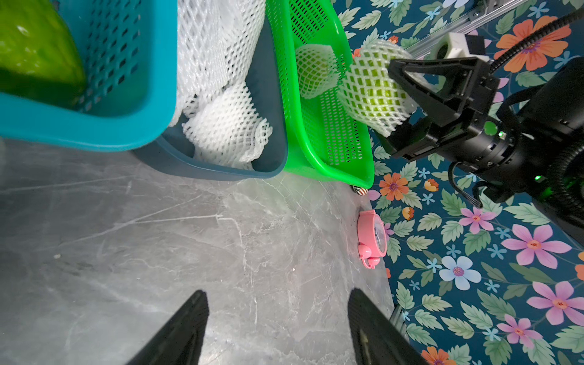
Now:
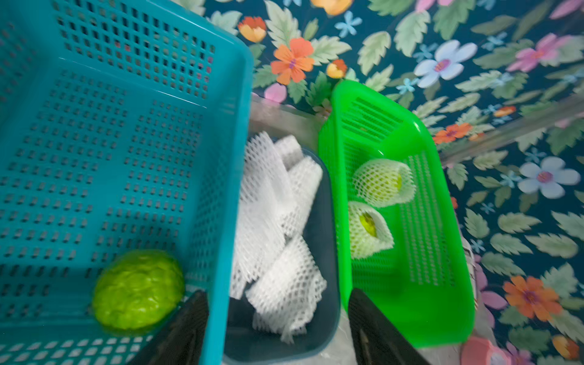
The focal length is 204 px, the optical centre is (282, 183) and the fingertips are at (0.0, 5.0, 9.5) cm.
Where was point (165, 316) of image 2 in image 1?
[72, 83]
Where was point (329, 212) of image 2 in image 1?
[273, 65]
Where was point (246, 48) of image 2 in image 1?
out of view
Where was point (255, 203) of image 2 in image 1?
[197, 4]
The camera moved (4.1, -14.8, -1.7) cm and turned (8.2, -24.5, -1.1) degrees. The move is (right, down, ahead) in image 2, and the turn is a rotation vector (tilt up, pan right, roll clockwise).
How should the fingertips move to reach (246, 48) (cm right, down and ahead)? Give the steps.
In image 1: out of view, so can't triangulate
Depth by eye ≈ 25.5 cm
Right of the camera ≈ -4.5 cm
Down from the camera ≈ -15.9 cm
Offset = (right, down, depth) − fingertips = (-4.5, -15.9, 25.5) − (0.0, 5.0, 9.5) = (-4.5, -20.9, 16.0) cm
If I closed now, would that point be between the fingertips? no
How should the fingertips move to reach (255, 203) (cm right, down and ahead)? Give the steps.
In image 1: (197, 4)
Lens distortion: small
Corrected for the turn = (197, 4) rotated by (-8.2, 24.5, 1.1) degrees = (295, 59)
Parallax in y = 59 − 203 = -144 px
Pixels from centre = 59 − 183 = -124 px
Depth = (focal length × move down − pixels from centre × move ahead) / parallax = (204 × (-14.8) − (-124) × (-1.7)) / (-144) = (-3019.2 − 210.8) / (-144) = -3230 / (-144) = 22.4 cm
Right of the camera ≈ -3.0 cm
Down from the camera ≈ 2.0 cm
Offset = (right, down, depth) − fingertips = (-3.0, 2.0, 22.4) − (0.0, 5.0, 9.5) = (-3.0, -3.0, 12.9) cm
If I closed now, would that point be between the fingertips? no
